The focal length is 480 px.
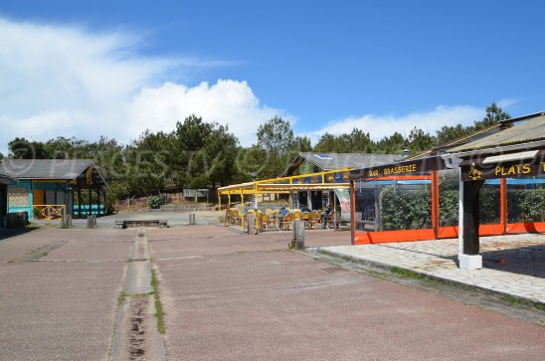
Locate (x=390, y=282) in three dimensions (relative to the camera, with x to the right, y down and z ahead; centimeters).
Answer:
(210, 183, 852)

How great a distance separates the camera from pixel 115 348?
5165 millimetres

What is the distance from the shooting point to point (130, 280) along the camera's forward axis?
31.3 feet

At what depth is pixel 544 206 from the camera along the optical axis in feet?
53.9

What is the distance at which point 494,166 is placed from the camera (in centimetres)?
842

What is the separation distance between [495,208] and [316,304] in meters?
11.3

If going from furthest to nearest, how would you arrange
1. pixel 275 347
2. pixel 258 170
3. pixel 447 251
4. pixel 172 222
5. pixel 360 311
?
1. pixel 258 170
2. pixel 172 222
3. pixel 447 251
4. pixel 360 311
5. pixel 275 347

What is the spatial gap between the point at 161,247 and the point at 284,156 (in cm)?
3640

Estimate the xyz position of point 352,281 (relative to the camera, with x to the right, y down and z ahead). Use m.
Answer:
(1.46, 1.84, 8.69)

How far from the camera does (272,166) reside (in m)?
48.4

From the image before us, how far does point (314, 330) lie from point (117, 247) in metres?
12.2

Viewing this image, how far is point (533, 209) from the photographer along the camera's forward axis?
16.4 meters

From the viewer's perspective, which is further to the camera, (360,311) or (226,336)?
(360,311)

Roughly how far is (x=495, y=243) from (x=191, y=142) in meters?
39.1

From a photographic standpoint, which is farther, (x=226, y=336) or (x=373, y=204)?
(x=373, y=204)

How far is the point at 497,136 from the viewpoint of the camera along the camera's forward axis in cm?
987

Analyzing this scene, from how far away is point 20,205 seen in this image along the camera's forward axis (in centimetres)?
3421

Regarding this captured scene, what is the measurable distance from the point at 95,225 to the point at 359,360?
24.8 m

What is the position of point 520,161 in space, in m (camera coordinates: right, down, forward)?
(4.06, -0.31, 7.78)

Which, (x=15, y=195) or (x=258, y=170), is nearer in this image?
(x=15, y=195)

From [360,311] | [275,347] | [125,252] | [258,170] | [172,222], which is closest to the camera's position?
[275,347]

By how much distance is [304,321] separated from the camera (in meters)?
6.08

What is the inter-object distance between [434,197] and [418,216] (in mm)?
795
